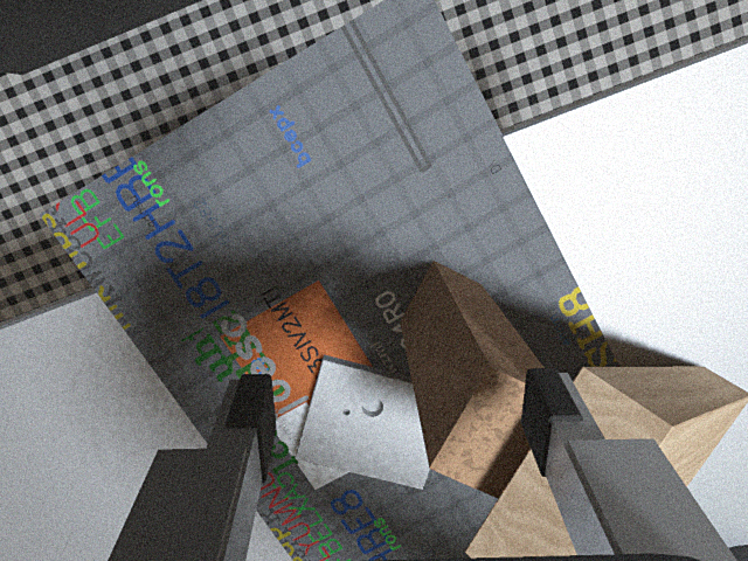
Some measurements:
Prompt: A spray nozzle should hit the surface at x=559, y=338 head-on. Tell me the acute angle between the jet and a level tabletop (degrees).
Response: 90°.

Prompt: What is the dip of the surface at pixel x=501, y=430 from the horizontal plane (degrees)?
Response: 0°.

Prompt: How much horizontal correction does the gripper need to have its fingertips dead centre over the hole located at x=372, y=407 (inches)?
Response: 4 in.

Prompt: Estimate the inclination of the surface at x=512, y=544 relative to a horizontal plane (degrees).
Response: 44°.

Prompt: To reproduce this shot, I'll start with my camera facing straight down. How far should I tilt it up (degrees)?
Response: 15°.

